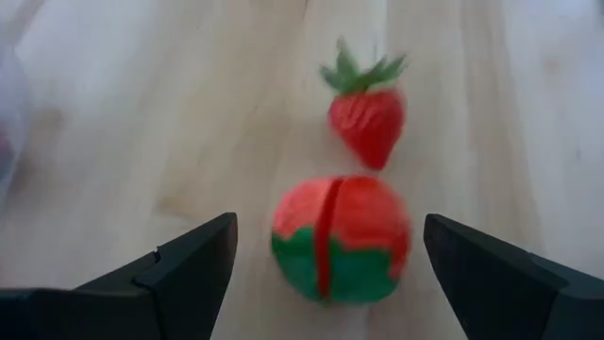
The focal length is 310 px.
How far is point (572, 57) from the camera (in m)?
0.18
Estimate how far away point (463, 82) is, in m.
0.16
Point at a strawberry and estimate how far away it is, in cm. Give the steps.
Position in the image: (368, 110)
Edges: (331, 104), (405, 104)
Size in pixels = 405 − 331 = 74 px
Actual size ≈ 2.9 cm
Distance from the camera = focal length × actual size / size in pixels = 310 × 2.9 / 74 = 12.1 cm
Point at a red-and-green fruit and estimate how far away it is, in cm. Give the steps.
Position in the image: (343, 221)
Edges: (272, 239), (409, 239)
Size in pixels = 409 − 272 = 137 px
Actual size ≈ 4.2 cm
Distance from the camera = focal length × actual size / size in pixels = 310 × 4.2 / 137 = 9.5 cm
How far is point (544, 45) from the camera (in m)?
0.18
